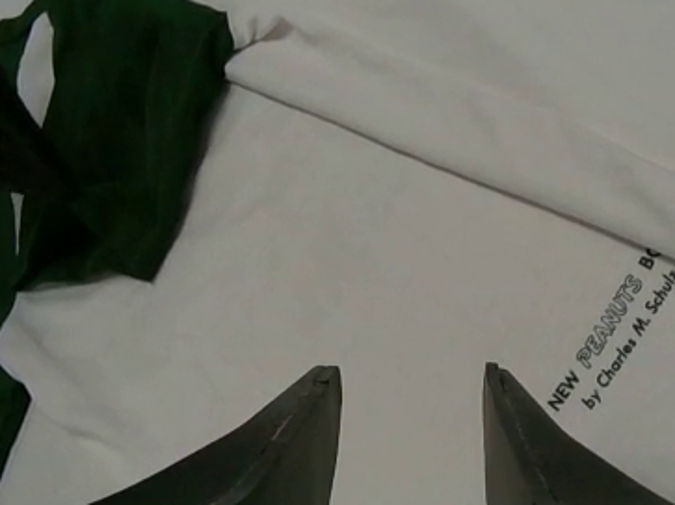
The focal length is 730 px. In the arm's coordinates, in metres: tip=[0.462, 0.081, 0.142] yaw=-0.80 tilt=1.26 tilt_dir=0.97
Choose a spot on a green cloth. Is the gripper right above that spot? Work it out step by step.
Green cloth: at (140, 52)
Where the gripper would land: (613, 450)
Offset right in the picture: about -0.277 m
Offset up in the picture: about 0.255 m
Picture right, in the arm's axes = (cos(yaw), sin(yaw)) = (cos(-0.80), sin(-0.80)) = (0.697, -0.717)
Picture up, in the arm's axes = (-sin(yaw), cos(yaw)) = (0.717, 0.697)
Move = offset right * picture right + offset up * picture up = -0.277 * (0.697, -0.717) + 0.255 * (0.717, 0.697) = (-0.010, 0.376) m
Goal = tip + move = (0.462, 0.081) + (-0.010, 0.376) = (0.452, 0.457) m
Length of the move = sqrt((-0.010)^2 + 0.376^2) = 0.376 m
Lined up (within 0.02 m)? 0.376 >= 0.02, so no
